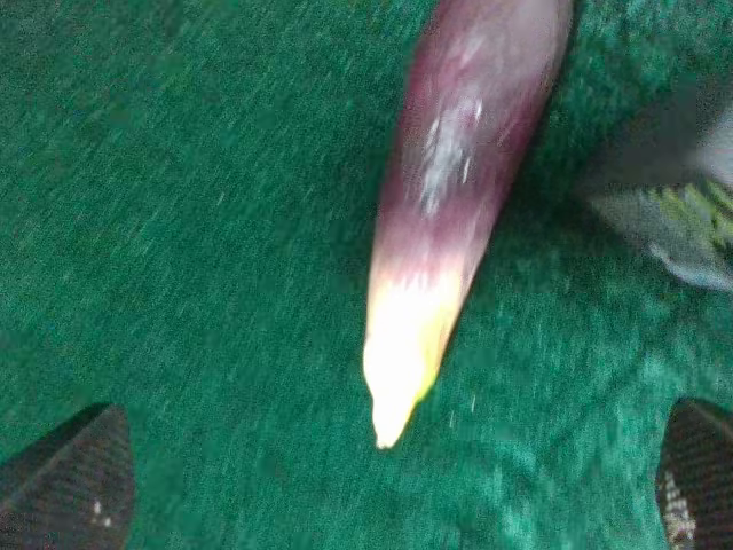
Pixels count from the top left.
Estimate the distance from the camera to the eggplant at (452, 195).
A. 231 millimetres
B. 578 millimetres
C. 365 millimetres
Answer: A.
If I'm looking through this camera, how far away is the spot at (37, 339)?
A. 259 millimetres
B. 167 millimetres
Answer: A.
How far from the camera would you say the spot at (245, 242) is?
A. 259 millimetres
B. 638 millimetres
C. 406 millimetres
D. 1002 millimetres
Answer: A.
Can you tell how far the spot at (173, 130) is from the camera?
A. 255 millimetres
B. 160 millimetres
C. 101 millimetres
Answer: A.
